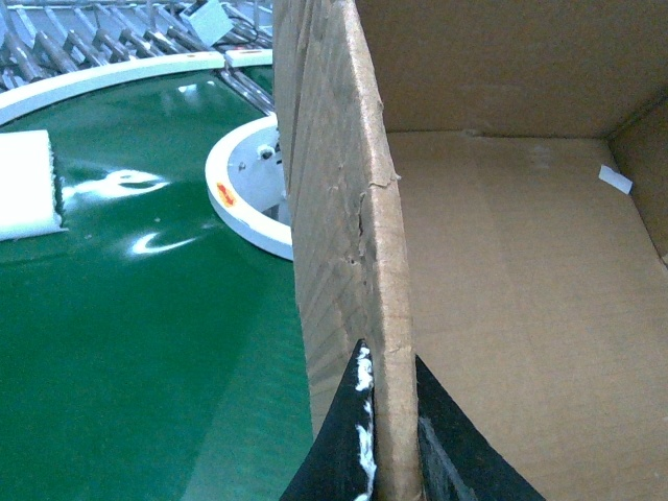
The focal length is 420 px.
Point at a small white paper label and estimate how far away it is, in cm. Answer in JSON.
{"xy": [613, 177], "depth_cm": 37.2}
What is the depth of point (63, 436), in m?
0.462
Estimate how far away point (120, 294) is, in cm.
56.8
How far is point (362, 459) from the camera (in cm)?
6.4
